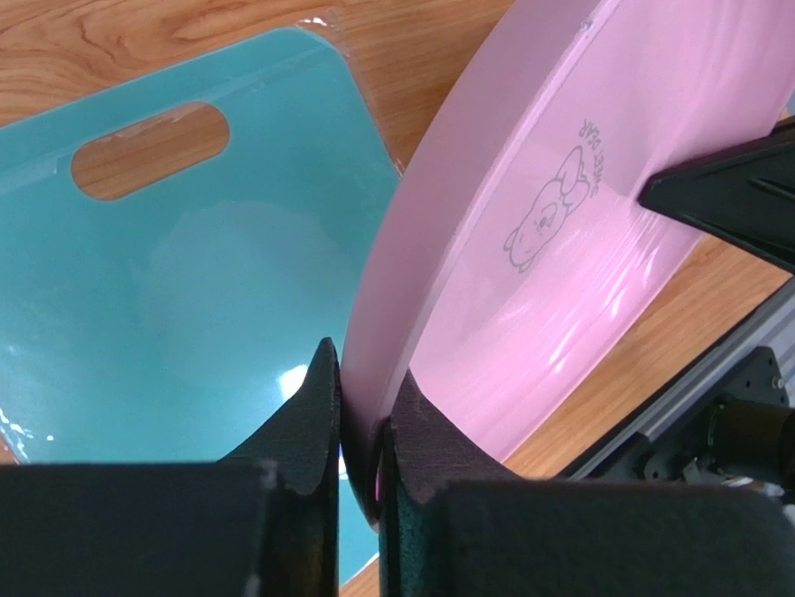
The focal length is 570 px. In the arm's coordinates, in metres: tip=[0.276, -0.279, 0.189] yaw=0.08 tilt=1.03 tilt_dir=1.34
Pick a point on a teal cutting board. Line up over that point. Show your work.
Teal cutting board: at (130, 315)
Where the gripper would land: (218, 342)
Gap right in the image ~ -0.045 m
Gap up in the image ~ 0.014 m
Image right, in the arm's axes = (cos(yaw), sin(yaw)) = (cos(0.08), sin(0.08)) = (0.997, 0.080)
Image up, in the arm's axes = (-sin(yaw), cos(yaw)) = (-0.080, 0.997)
Move = gap right * image right + gap up * image up = -0.045 * (0.997, 0.080) + 0.014 * (-0.080, 0.997) = (-0.046, 0.010) m
Target = tip + move = (0.276, -0.279) + (-0.046, 0.010) = (0.230, -0.269) m
Distance to move = sqrt((-0.046)**2 + 0.010**2) = 0.047 m
Already lined up (within 0.02 m)? 0.047 >= 0.02, so no
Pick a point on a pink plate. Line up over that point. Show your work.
Pink plate: at (631, 74)
Where the gripper would land: (218, 342)
Gap right in the image ~ 0.072 m
Gap up in the image ~ 0.081 m
Image right, in the arm's axes = (cos(yaw), sin(yaw)) = (cos(0.08), sin(0.08)) = (0.997, 0.080)
Image up, in the arm's axes = (-sin(yaw), cos(yaw)) = (-0.080, 0.997)
Move = gap right * image right + gap up * image up = 0.072 * (0.997, 0.080) + 0.081 * (-0.080, 0.997) = (0.065, 0.087) m
Target = tip + move = (0.276, -0.279) + (0.065, 0.087) = (0.341, -0.192) m
Distance to move = sqrt(0.065**2 + 0.087**2) = 0.109 m
Already lined up (within 0.02 m)? 0.109 >= 0.02, so no
